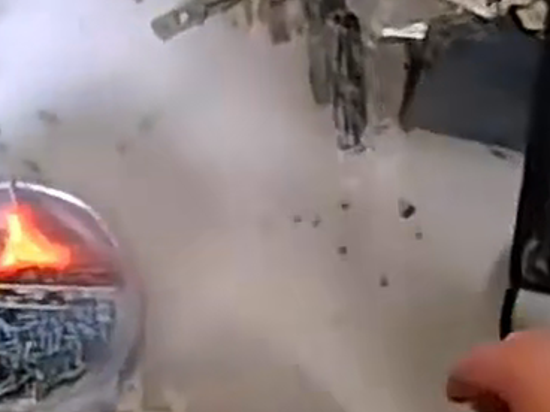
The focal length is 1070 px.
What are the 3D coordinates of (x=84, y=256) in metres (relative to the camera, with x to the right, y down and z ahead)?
(-0.144, 0.038, 0.808)

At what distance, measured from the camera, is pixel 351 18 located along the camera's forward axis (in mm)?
873

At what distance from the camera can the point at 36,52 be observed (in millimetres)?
873

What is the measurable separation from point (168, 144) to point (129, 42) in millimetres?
92

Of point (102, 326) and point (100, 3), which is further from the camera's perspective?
point (100, 3)

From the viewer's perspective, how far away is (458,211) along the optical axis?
861 millimetres

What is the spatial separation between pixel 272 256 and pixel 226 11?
212 millimetres

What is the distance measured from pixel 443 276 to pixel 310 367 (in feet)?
0.417

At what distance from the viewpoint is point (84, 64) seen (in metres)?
0.878

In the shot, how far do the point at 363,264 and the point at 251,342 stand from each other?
0.353 feet

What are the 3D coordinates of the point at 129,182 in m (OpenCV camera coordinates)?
(-0.119, -0.019, 0.871)

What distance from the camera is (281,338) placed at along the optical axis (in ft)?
2.722

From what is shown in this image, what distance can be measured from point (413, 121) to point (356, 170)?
0.074 meters

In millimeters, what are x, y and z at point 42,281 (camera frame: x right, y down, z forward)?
(-176, 57, 808)

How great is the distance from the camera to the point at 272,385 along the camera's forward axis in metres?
0.823

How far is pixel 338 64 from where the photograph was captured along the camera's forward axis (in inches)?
33.95

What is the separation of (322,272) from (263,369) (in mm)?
88

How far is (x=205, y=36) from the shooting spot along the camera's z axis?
34.45 inches

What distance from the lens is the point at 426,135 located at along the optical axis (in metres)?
0.870
